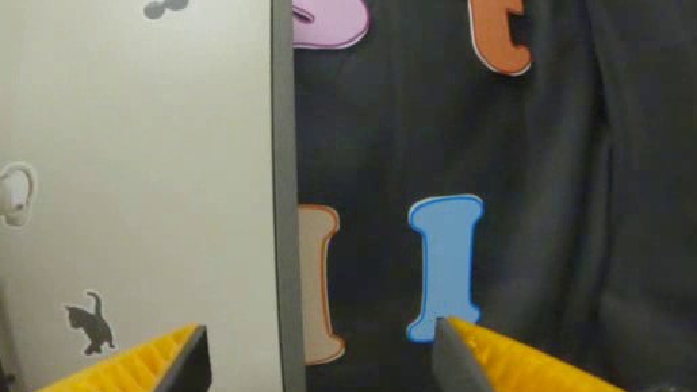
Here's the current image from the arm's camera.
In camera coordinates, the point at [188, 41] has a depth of 11.1 inches.
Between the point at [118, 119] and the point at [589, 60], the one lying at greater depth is the point at [589, 60].
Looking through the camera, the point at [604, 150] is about 32.5 inches away.
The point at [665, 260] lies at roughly 28.0 inches from the camera.
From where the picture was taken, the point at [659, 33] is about 27.2 inches away.
